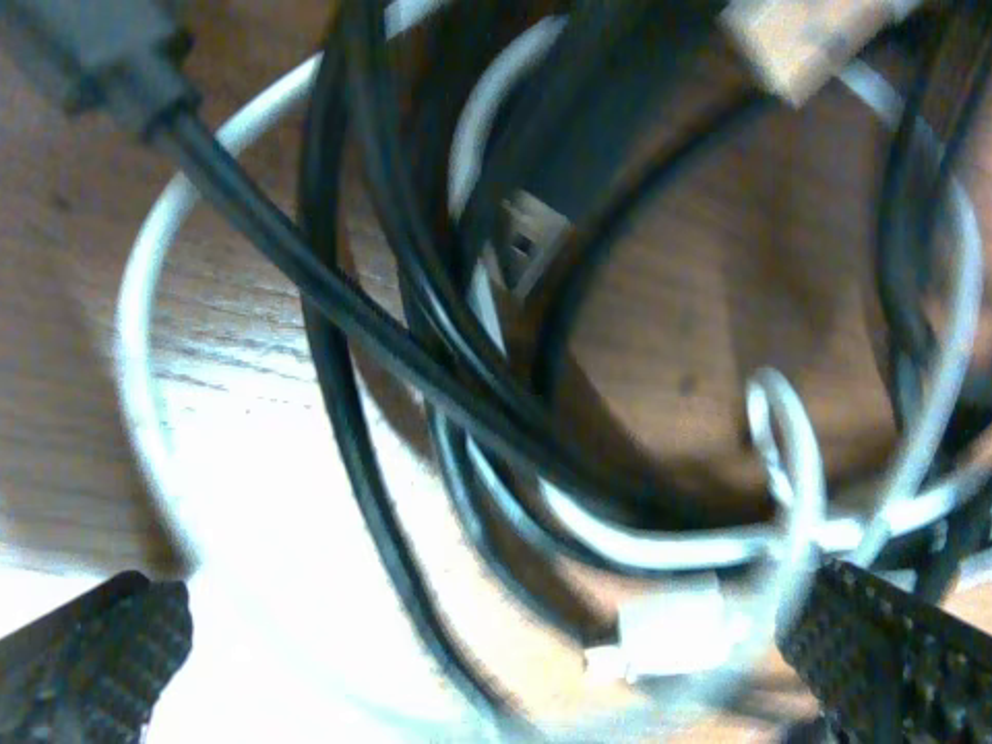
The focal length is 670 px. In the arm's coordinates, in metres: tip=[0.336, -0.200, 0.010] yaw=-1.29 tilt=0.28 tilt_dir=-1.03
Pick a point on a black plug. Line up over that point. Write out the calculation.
Black plug: at (98, 50)
Going straight down, the gripper lands at: (449, 539)
Offset right in the image ≈ -0.036 m
Offset up in the image ≈ 0.072 m
Image right, in the arm's axes = (cos(yaw), sin(yaw)) = (cos(-1.29), sin(-1.29)) = (0.277, -0.961)
Image up, in the arm's axes = (-sin(yaw), cos(yaw)) = (0.961, 0.277)
Move = offset right · image right + offset up · image up = -0.036 · (0.277, -0.961) + 0.072 · (0.961, 0.277) = (0.059, 0.055) m
Goal = tip + move = (0.336, -0.200) + (0.059, 0.055) = (0.395, -0.145) m
Length of the move = √(0.059² + 0.055²) = 0.081 m
Lined up to begin with (within 0.02 m)? 0.081 ≥ 0.02, so no
